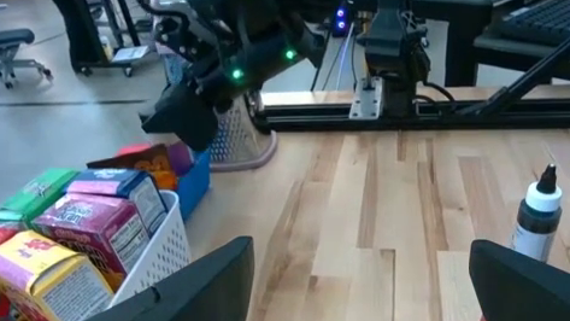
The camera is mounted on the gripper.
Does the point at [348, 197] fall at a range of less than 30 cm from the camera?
no
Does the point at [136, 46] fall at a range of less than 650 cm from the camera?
yes
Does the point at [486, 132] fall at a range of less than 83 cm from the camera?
yes
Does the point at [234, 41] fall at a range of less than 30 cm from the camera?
no
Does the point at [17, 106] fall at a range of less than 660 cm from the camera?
yes
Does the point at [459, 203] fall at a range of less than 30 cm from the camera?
no
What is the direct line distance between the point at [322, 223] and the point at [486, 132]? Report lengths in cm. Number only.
32.6
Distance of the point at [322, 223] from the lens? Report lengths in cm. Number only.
47.2
